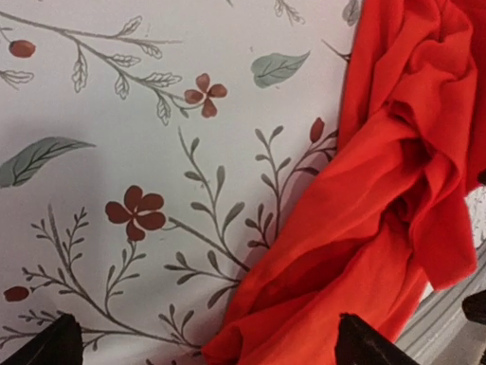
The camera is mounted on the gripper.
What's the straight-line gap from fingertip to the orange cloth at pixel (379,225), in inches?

roughly 3.9 inches

